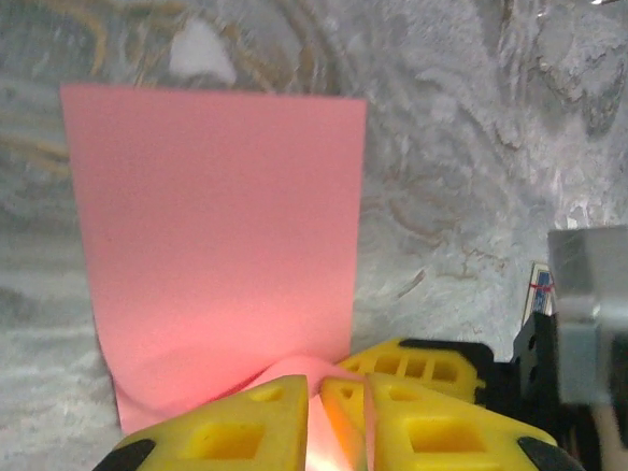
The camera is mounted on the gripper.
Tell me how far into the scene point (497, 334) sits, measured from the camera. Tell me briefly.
The estimated depth of point (497, 334) from the camera is 11.8 inches.

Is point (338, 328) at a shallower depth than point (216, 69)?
No

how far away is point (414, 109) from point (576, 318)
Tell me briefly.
The Euclidean distance from point (576, 318) to point (414, 109) measures 5.0 inches.

